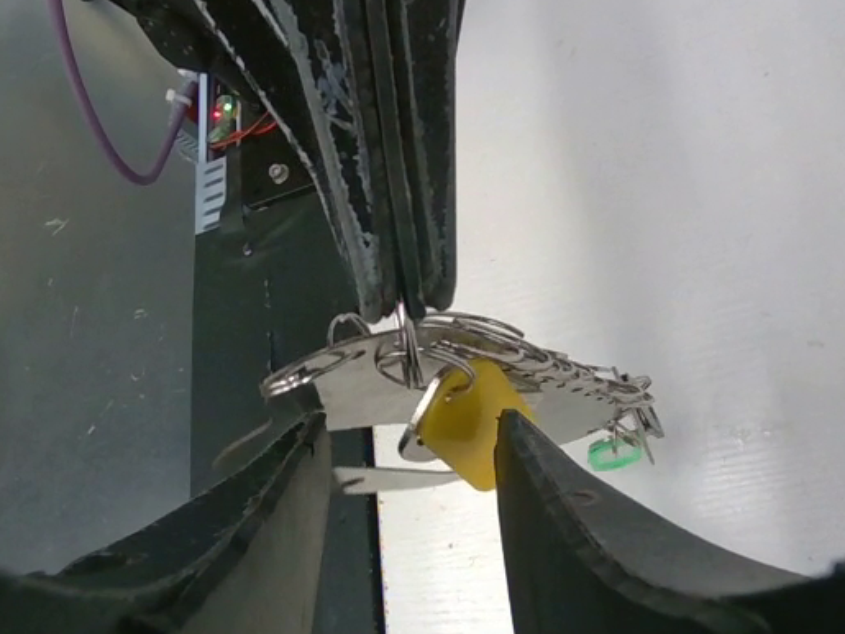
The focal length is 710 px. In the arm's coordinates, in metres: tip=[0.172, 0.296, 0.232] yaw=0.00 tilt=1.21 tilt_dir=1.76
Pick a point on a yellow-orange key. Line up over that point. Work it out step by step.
Yellow-orange key: at (458, 426)
Going straight down, the gripper lands at: (614, 500)
Error right in the image ≈ 0.009 m (measured parallel to the ground, though from here the point appears left of the landing spot)
Error up in the image ≈ 0.001 m
Image right, in the arm's axes = (cos(yaw), sin(yaw)) = (cos(0.00), sin(0.00)) = (1.000, 0.000)
Image up, in the arm's axes = (-sin(yaw), cos(yaw)) = (0.000, 1.000)
Move = error right · image right + error up · image up = 0.009 · (1.000, 0.000) + 0.001 · (0.000, 1.000) = (0.009, 0.001) m
New position = tip + move = (0.172, 0.296) + (0.009, 0.001) = (0.181, 0.297) m
Length of the move = √(0.009² + 0.001²) = 0.009 m
Lined up before moving (within 0.02 m)? 0.009 < 0.02, so yes
